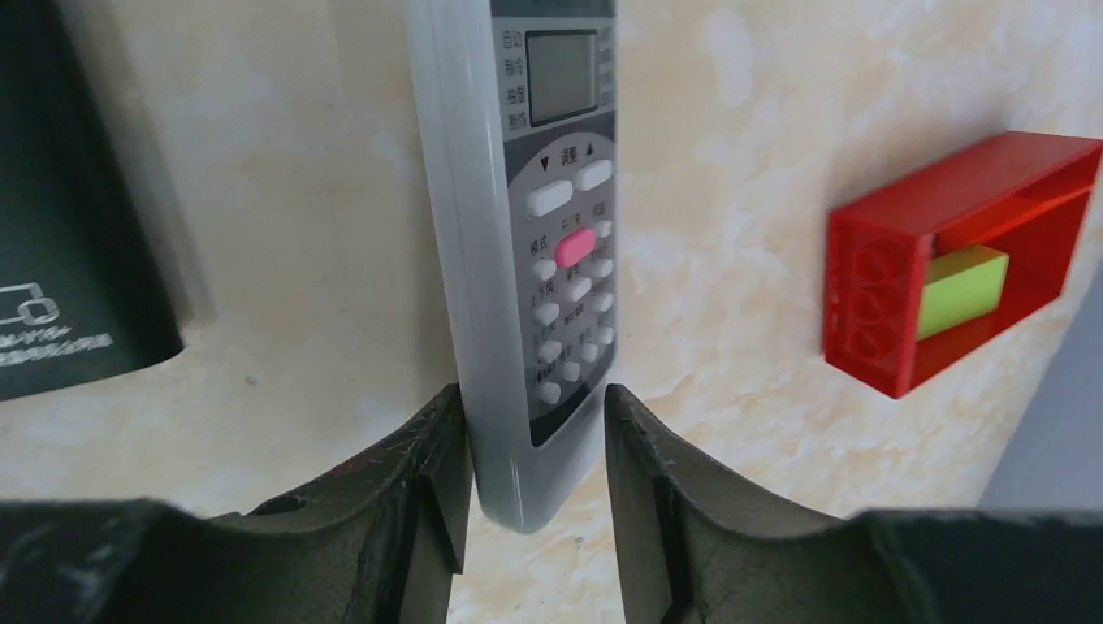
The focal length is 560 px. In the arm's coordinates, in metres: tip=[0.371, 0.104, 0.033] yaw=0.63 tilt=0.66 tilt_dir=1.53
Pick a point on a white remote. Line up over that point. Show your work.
White remote: at (511, 57)
Where the gripper would land: (536, 393)
Gap right in the picture ≈ -0.015 m
Gap up in the picture ≈ 0.080 m
Picture right, in the arm's axes = (cos(yaw), sin(yaw)) = (cos(0.63), sin(0.63)) = (0.808, 0.589)
Picture up, in the arm's axes = (-sin(yaw), cos(yaw)) = (-0.589, 0.808)
Move = gap right * picture right + gap up * picture up = -0.015 * (0.808, 0.589) + 0.080 * (-0.589, 0.808) = (-0.059, 0.056) m
Target = tip + move = (0.371, 0.104) + (-0.059, 0.056) = (0.312, 0.160) m
Length of the move = sqrt((-0.059)^2 + 0.056^2) = 0.081 m
Lined up before moving (within 0.02 m)? 0.081 >= 0.02, so no
